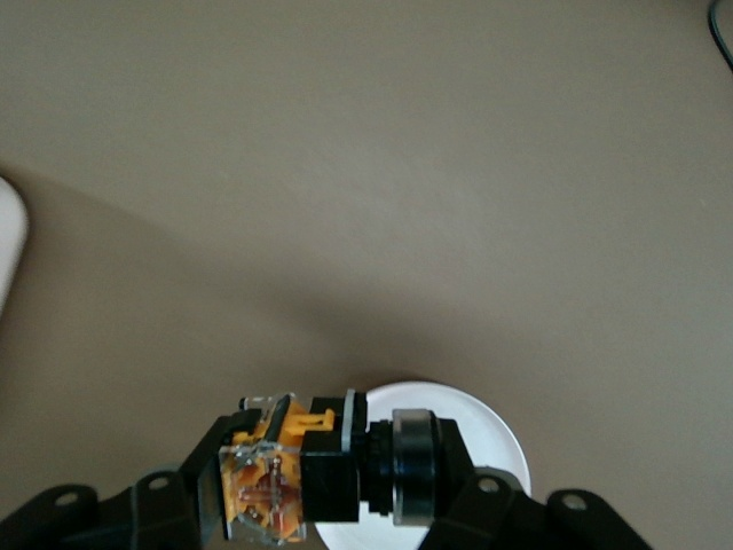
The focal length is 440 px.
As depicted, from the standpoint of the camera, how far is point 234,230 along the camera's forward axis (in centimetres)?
38.2

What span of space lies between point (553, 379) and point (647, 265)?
124 millimetres

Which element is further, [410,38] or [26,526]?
[410,38]

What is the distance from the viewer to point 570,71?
361 millimetres

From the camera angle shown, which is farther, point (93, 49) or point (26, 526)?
point (93, 49)

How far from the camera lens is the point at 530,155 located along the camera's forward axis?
36.7 centimetres

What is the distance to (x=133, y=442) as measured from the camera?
0.398 meters

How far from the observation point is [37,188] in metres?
0.387

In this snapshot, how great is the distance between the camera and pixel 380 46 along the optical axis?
1.203ft

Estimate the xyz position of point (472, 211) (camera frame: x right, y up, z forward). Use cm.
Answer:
(8.6, 5.5, 37.2)

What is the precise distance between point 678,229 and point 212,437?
39.1 centimetres

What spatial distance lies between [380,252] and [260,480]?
267 millimetres

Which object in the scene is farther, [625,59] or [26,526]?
[625,59]

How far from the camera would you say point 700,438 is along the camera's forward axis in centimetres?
37.4

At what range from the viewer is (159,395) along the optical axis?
394 mm

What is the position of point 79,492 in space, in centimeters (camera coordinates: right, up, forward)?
(-7.2, -5.3, 10.9)

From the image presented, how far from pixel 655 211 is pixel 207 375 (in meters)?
0.407
